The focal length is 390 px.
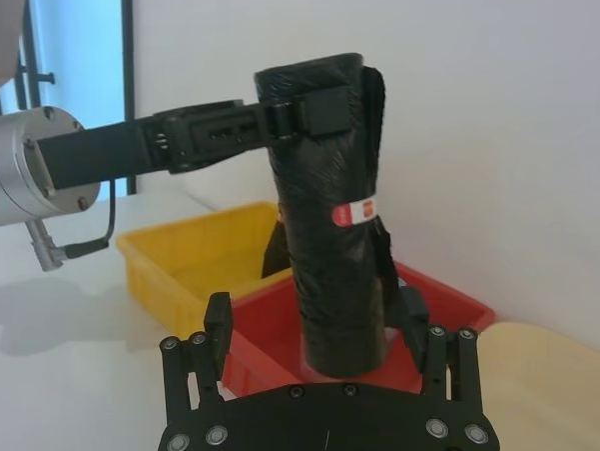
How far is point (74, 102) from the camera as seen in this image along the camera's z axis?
3.950ft

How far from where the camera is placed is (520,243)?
37.8 centimetres

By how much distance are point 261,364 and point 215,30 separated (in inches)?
21.20

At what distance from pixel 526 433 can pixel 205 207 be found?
58.5cm

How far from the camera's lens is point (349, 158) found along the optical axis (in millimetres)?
173

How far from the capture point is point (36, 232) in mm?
219

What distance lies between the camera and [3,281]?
1.528ft

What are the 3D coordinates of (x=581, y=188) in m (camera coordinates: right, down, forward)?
(0.233, -0.031, 0.325)

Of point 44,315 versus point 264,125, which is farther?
point 44,315

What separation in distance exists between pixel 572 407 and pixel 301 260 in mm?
331

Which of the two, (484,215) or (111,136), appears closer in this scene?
(111,136)

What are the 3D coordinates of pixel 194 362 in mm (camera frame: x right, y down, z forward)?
(-39, 50, 143)

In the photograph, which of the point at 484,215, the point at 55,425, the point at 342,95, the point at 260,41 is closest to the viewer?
the point at 342,95

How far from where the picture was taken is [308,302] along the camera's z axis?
204mm

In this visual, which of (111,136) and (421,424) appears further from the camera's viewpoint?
(111,136)

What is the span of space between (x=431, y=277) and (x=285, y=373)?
0.238 meters

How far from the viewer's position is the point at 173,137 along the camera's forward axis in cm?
15.9

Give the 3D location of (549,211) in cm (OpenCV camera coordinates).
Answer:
(22.2, -1.2, 35.0)

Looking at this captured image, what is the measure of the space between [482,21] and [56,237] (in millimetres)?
605

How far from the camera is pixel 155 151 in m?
0.170

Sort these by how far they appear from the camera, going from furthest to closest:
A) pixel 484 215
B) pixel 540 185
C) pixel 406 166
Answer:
pixel 406 166, pixel 484 215, pixel 540 185

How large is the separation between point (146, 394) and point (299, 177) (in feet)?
0.907

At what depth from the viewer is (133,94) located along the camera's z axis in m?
0.880
